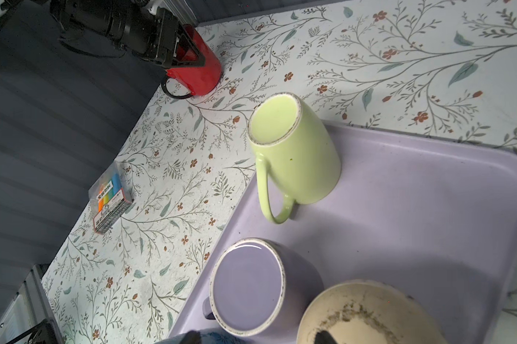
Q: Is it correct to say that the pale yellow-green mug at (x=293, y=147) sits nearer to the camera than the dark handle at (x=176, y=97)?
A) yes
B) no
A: A)
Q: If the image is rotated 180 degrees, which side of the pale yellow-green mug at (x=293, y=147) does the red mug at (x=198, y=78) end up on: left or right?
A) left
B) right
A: B)
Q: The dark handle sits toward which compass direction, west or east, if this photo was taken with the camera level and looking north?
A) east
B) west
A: B)
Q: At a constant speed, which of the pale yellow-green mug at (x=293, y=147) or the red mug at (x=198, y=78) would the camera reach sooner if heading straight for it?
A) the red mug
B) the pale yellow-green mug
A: B)
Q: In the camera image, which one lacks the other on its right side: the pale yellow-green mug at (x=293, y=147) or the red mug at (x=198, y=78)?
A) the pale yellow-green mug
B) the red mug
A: A)
